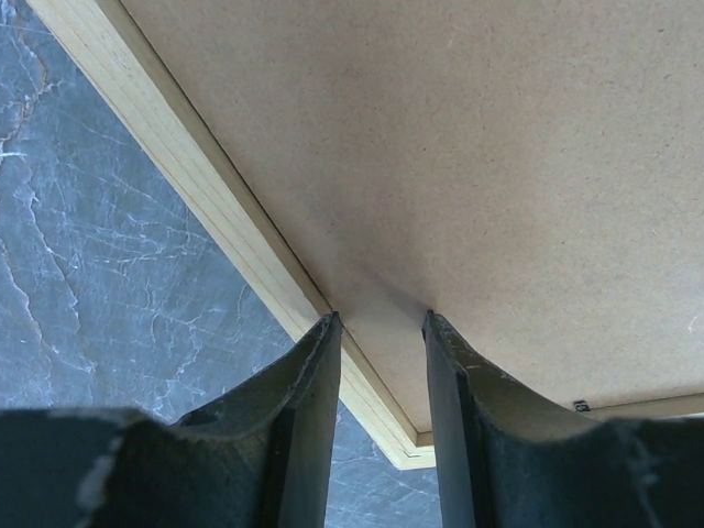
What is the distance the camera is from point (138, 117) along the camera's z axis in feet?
0.398

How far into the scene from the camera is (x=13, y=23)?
0.425 feet

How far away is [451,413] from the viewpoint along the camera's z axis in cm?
8.6

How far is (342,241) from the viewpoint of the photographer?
140mm

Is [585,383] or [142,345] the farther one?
[142,345]

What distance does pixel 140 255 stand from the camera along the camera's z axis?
0.568 feet

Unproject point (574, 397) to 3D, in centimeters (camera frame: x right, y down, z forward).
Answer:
(7.9, 4.7, 16.2)

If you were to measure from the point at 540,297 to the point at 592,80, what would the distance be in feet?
0.208

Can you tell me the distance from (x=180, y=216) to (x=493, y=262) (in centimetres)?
10.0

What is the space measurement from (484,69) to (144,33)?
79 millimetres

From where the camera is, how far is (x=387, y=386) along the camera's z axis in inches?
6.98

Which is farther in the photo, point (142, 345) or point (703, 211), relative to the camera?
point (142, 345)

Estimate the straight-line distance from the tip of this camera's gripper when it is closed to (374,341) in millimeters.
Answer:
17

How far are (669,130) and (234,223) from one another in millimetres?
111

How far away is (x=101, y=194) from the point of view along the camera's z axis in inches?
6.27

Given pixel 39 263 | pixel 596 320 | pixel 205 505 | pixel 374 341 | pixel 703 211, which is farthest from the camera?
pixel 39 263

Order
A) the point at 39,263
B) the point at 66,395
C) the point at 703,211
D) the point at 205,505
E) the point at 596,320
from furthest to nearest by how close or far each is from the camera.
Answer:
the point at 66,395, the point at 39,263, the point at 596,320, the point at 703,211, the point at 205,505

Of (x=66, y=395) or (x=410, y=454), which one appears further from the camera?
(x=66, y=395)

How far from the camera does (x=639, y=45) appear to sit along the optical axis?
94mm

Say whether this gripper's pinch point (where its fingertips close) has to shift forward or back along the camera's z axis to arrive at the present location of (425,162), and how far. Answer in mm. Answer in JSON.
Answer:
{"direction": "back", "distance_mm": 29}

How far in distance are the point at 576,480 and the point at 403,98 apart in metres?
0.093

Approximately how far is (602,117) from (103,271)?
171mm

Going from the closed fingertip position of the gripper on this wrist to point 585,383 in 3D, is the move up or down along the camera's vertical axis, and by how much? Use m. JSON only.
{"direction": "down", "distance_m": 0.022}

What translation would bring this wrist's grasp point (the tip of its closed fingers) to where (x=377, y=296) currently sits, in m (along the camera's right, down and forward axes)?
(-0.002, -0.009, 0.002)

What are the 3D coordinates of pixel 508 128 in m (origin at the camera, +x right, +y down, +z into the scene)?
(0.037, -0.032, 0.110)

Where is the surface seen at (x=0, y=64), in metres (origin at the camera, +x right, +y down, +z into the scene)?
(-0.096, -0.055, 0.138)

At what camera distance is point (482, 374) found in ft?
0.306
